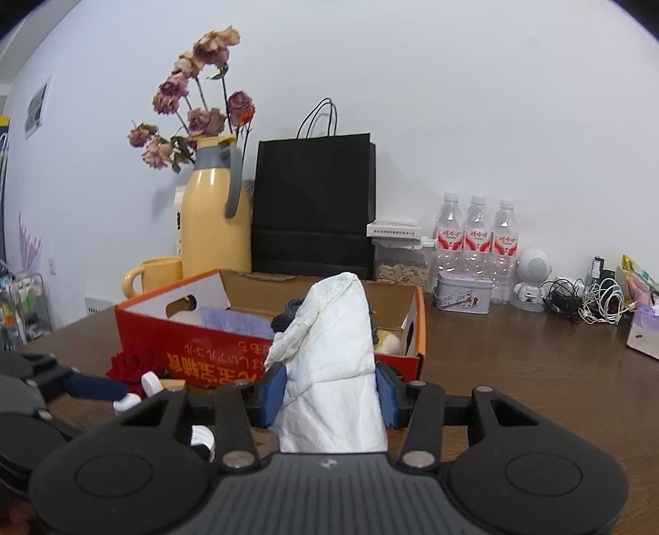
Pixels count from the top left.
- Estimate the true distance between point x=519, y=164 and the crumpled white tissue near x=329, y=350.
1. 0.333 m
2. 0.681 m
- 2.
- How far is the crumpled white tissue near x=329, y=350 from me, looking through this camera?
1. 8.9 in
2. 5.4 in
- 2.
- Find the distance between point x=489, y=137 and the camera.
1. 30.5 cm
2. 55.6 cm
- 2.
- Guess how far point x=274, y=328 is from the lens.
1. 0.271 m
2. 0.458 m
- 1.
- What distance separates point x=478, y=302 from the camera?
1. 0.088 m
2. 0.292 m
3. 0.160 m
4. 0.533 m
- 4.
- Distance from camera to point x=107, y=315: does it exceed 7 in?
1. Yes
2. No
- 1.
